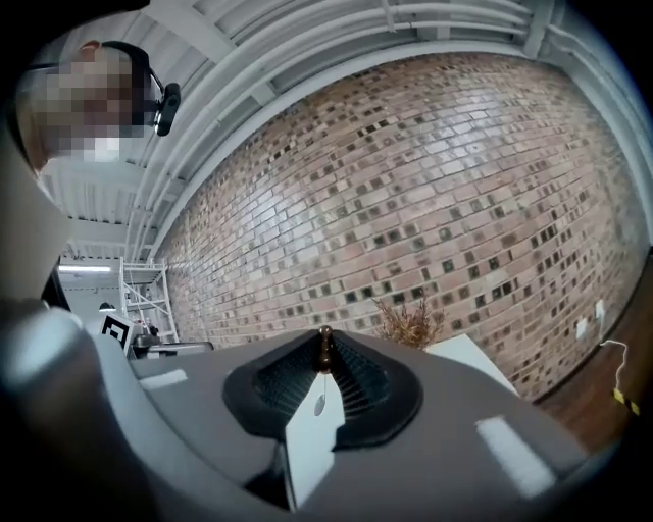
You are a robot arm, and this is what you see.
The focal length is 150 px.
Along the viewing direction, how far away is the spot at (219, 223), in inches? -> About 39.6 in from the camera.
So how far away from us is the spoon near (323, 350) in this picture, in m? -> 0.102 m or so.
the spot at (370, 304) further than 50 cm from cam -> yep
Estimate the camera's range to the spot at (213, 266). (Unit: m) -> About 1.017 m from the camera.
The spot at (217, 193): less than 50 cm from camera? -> nope
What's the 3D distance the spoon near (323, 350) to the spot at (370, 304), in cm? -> roughly 55.0 cm
